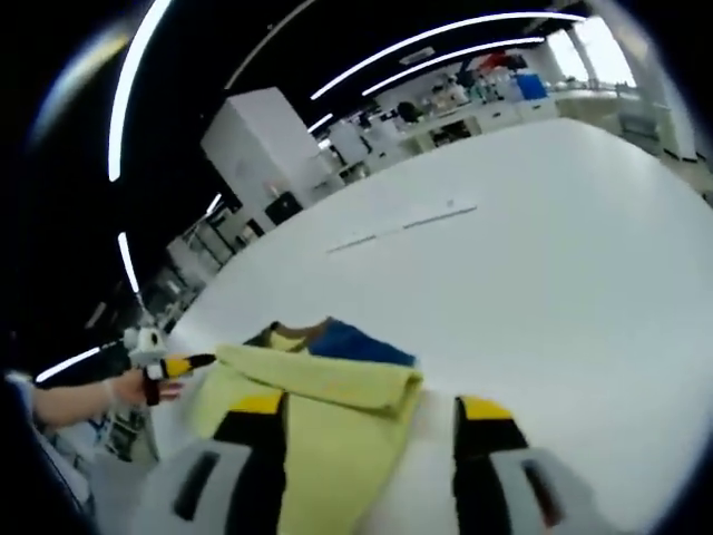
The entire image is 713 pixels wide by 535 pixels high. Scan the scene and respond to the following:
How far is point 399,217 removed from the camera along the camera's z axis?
0.420 metres

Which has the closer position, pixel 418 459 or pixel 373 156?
pixel 418 459

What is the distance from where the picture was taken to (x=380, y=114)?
15.854ft

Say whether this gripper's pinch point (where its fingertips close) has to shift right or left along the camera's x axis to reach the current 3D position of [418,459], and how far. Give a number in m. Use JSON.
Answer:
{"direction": "right", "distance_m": 0.022}

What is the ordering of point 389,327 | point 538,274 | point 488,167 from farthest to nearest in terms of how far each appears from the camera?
point 488,167
point 389,327
point 538,274

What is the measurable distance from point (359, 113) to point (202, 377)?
6.485 metres

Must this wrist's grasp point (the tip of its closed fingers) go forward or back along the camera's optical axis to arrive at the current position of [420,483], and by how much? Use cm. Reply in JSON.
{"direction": "back", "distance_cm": 2.2}

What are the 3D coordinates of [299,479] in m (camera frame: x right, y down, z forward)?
(-0.055, 0.158, 0.137)

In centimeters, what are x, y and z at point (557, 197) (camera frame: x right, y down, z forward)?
(25.4, -11.8, 21.9)

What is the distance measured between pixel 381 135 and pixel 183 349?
7.375 feet

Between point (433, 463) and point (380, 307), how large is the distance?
0.571 feet

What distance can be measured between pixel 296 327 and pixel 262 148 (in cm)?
270.5

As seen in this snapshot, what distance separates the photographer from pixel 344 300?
0.310m

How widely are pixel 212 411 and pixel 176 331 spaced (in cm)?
125.1

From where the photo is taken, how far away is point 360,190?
796 millimetres

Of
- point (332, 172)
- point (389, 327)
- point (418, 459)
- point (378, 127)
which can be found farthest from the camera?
point (332, 172)

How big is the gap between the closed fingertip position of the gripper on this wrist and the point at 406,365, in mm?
55

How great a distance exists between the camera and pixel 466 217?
300 millimetres

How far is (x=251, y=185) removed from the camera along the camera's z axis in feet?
8.361

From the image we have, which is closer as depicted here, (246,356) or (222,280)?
(246,356)

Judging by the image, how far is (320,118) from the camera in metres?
4.834

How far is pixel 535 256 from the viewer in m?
0.185

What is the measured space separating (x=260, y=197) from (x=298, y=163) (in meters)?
0.658

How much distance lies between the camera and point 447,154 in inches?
24.35

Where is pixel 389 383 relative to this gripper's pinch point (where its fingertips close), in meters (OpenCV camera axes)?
(0.004, 0.012, 0.025)

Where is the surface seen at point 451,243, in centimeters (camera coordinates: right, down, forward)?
(10.5, -5.4, 27.5)

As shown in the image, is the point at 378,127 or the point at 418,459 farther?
the point at 378,127
